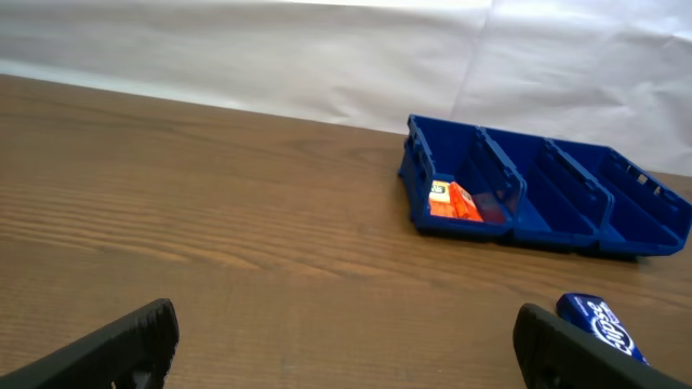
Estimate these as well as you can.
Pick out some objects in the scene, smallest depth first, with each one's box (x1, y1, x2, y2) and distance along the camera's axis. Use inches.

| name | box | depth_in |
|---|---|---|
| blue snack package | [557, 293, 649, 364] | 11.8 |
| orange snack package | [429, 180, 483, 222] | 15.7 |
| blue plastic bin | [555, 140, 692, 255] | 16.3 |
| blue plastic bin | [487, 129, 613, 249] | 16.7 |
| blue plastic bin | [399, 116, 525, 238] | 19.4 |

